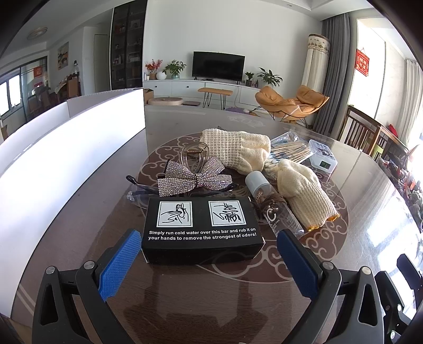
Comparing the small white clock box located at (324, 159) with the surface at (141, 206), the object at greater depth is the small white clock box located at (324, 159).
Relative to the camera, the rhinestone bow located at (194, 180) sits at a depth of 17.6 centimetres.
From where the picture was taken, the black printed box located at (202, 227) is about 13.2 centimetres away.
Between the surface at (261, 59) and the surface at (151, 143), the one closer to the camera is the surface at (151, 143).
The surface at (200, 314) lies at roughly 10.2 centimetres from the camera.
